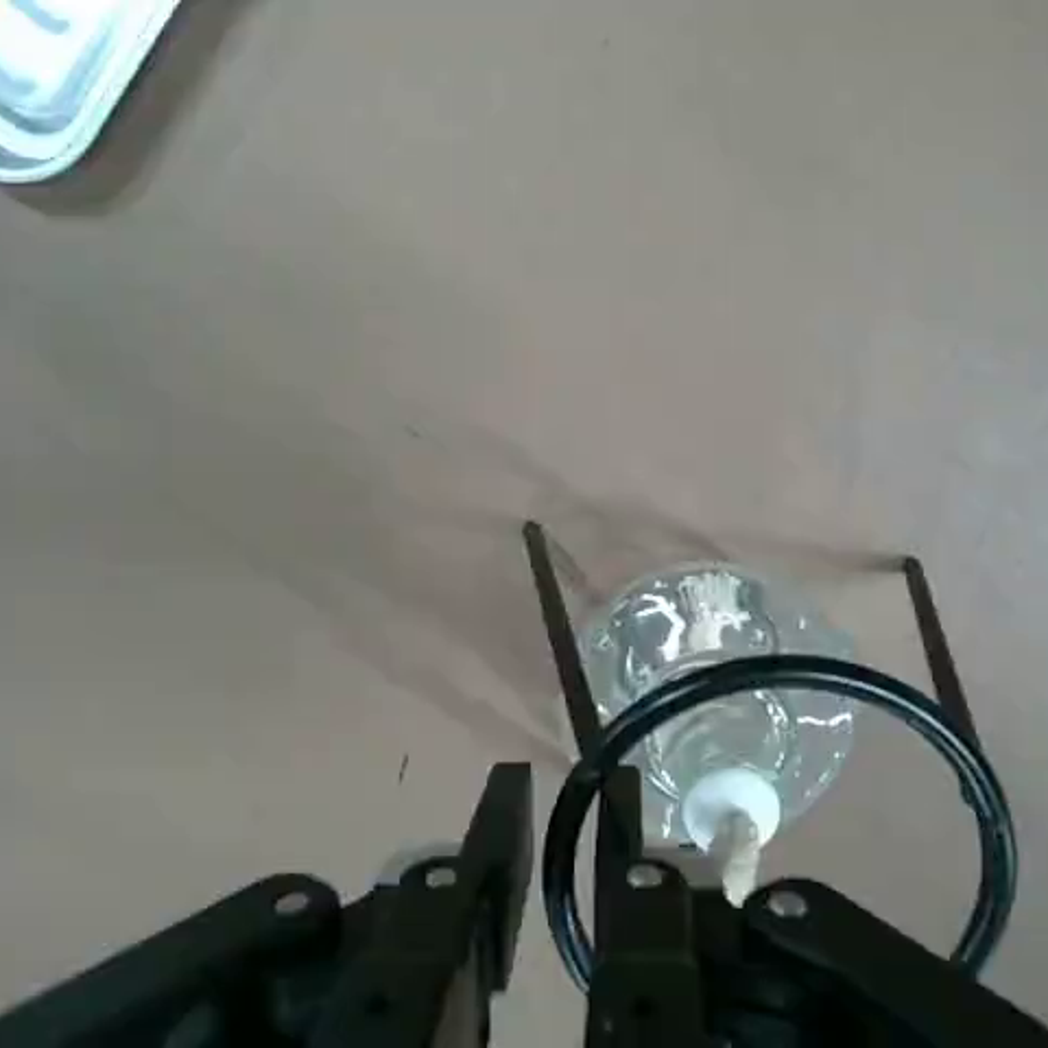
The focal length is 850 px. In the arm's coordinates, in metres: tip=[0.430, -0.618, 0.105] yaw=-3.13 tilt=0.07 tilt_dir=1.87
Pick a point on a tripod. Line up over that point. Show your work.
Tripod: pixel (784, 756)
Spot straight below the gripper: (568, 810)
Gap right in the image ~ 0.050 m
Gap up in the image ~ -0.014 m (measured parallel to the ground, though from here the point appears above the landing spot)
Image right, in the arm's axes = (cos(yaw), sin(yaw)) = (cos(-3.13), sin(-3.13)) = (-1.000, -0.012)
Image up, in the arm's axes = (-sin(yaw), cos(yaw)) = (0.012, -1.000)
Move = gap right * image right + gap up * image up = 0.050 * (-1.000, -0.012) + (-0.014) * (0.012, -1.000) = (-0.050, 0.013) m
Goal = tip + move = (0.430, -0.618) + (-0.050, 0.013) = (0.380, -0.605) m
Distance to move = sqrt((-0.050)**2 + 0.013**2) = 0.052 m
Already lined up (within 0.02 m)? 0.052 >= 0.02, so no
